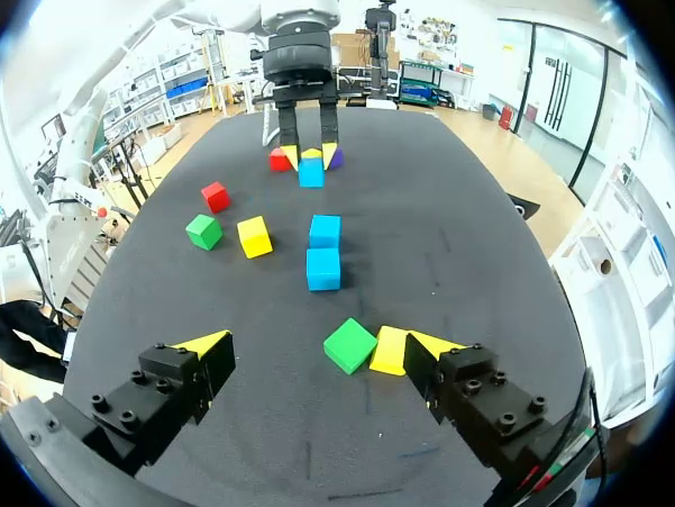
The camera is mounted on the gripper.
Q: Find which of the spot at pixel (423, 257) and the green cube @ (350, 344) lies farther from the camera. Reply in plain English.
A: Of the spot at pixel (423, 257) and the green cube @ (350, 344), the one farther from the camera is the spot at pixel (423, 257).
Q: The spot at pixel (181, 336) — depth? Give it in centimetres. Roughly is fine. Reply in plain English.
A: From where the picture was taken, the spot at pixel (181, 336) is about 19 cm away.
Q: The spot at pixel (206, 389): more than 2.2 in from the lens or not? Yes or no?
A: yes
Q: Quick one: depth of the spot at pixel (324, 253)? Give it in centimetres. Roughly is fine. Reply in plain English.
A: The spot at pixel (324, 253) is at a depth of 22 cm.
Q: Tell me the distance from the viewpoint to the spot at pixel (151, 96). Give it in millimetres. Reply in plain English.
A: From the lens, the spot at pixel (151, 96) is about 2764 mm away.
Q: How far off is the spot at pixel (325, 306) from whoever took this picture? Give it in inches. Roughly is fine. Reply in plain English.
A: From the lens, the spot at pixel (325, 306) is about 9 in away.
